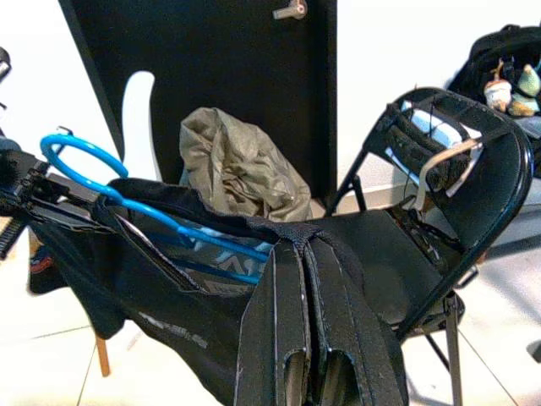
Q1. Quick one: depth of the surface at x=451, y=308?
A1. Around 0.593 meters.

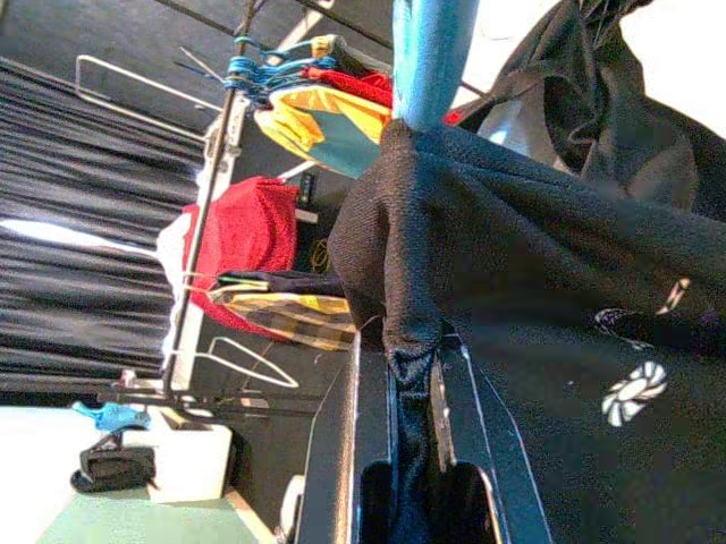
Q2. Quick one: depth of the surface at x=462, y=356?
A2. Around 0.081 meters.

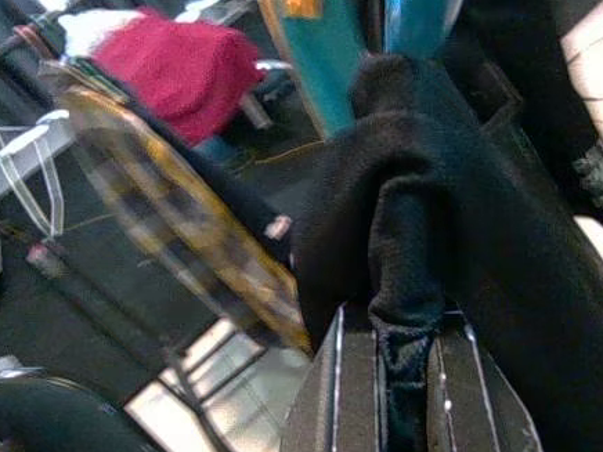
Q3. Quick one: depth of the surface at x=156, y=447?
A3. Around 0.590 meters.

